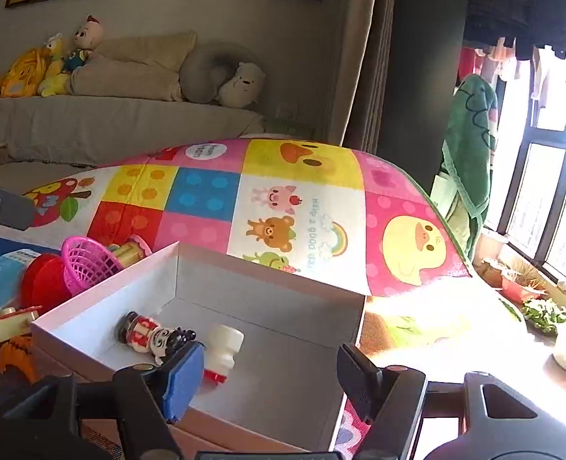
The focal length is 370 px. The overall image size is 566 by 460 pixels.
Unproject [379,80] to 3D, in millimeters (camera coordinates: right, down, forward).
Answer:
(246, -383, 868)

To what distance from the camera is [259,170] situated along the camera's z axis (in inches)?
23.41

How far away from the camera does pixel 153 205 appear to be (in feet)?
1.69

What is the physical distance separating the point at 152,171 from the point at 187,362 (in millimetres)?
506

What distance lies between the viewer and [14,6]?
50.67 inches

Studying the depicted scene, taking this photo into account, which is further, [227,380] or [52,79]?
[52,79]

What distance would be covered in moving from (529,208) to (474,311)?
9.062ft

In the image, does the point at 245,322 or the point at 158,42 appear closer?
the point at 245,322

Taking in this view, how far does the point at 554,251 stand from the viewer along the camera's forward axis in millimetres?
2207

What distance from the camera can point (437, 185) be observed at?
1448mm

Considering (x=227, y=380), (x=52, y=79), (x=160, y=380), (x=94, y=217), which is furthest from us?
(x=52, y=79)

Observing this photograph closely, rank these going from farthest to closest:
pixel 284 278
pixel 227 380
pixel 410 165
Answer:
pixel 410 165 → pixel 284 278 → pixel 227 380

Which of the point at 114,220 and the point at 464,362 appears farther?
the point at 114,220

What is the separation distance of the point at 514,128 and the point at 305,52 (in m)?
2.46

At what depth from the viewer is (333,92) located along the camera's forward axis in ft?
3.14

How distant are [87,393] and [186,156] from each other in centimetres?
56.5

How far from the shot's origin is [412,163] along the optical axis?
1.12 metres

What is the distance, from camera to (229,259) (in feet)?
1.19

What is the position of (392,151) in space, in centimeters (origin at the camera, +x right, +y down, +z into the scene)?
(33.3, -24.2, 107.7)

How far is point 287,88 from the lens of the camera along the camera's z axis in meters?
1.37

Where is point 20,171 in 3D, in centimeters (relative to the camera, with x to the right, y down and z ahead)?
(-93.2, -23.0, 107.2)

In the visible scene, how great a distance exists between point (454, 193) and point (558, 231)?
1.49 metres

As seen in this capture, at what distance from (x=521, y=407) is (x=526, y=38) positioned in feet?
6.79
